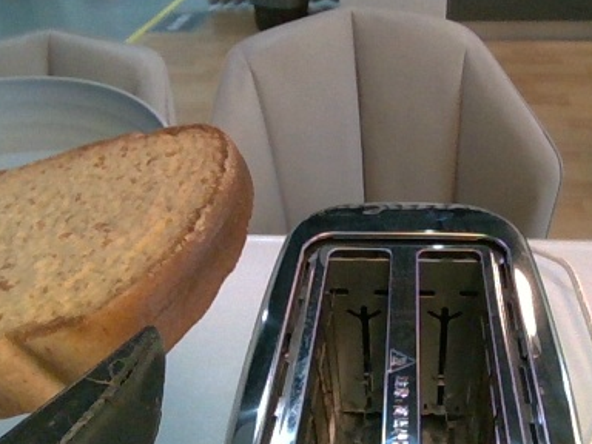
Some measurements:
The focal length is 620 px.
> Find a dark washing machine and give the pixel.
The camera can't see the dark washing machine from here.
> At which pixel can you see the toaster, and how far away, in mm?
(404, 378), 280 millimetres
